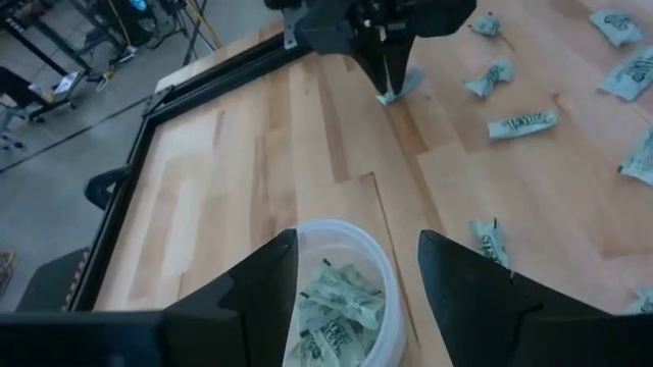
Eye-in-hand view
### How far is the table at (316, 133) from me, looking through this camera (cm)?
About 40.5 centimeters.

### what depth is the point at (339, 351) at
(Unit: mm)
About 215 millimeters.

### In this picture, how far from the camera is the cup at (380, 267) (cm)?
About 18.5 centimeters.

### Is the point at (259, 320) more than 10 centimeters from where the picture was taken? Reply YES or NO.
NO.

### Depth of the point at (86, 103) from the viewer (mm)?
About 3496 millimeters.

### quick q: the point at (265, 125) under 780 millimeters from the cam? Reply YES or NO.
YES.

